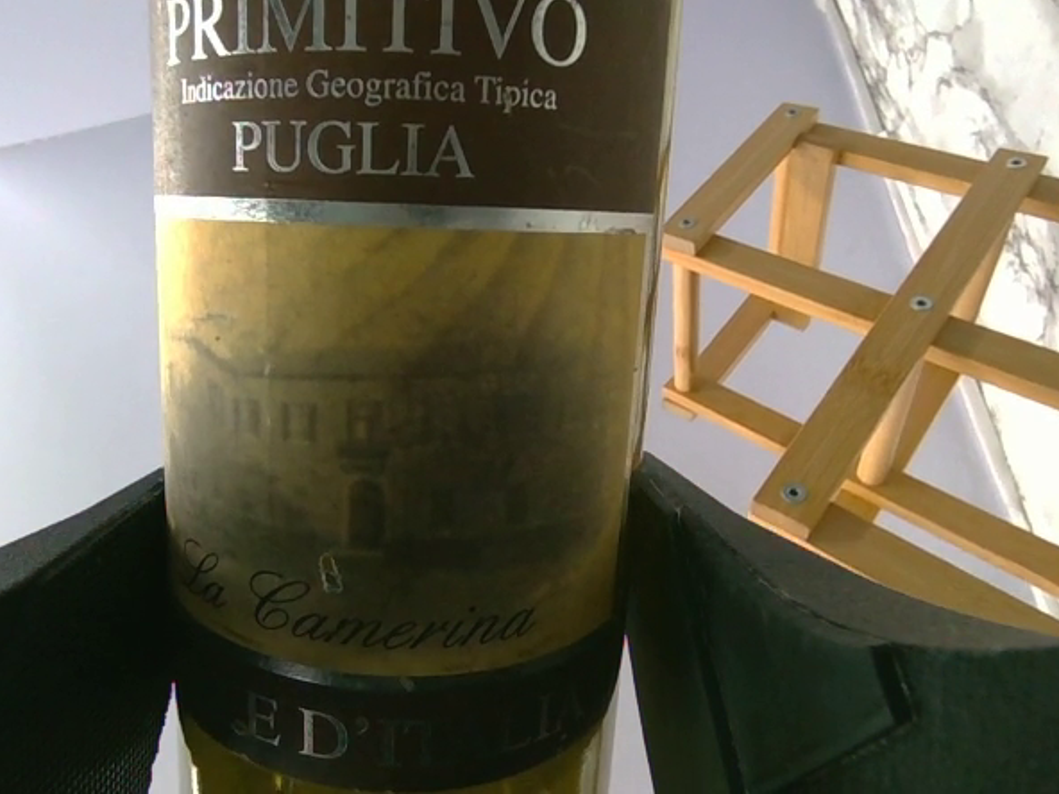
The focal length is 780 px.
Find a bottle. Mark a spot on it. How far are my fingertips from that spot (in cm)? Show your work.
Where the fingertips would meet: pixel (409, 472), depth ≈ 14.9 cm
Bottle: pixel (415, 83), depth ≈ 8.1 cm
Forward = object depth - fingertip depth = 8.1 - 14.9 = -6.8 cm
Right of the fingertips ≈ 0.4 cm
Down from the fingertips ≈ -4.9 cm
Straight-line distance = sqrt(forward^2 + right^2 + down^2) = sqrt((-6.8)^2 + 0.4^2 + (-4.9)^2) = 8.4 cm
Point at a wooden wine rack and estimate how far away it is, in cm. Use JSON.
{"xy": [838, 481], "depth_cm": 25.5}
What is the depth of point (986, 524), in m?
0.347
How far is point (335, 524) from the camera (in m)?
0.092
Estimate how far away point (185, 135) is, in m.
0.090
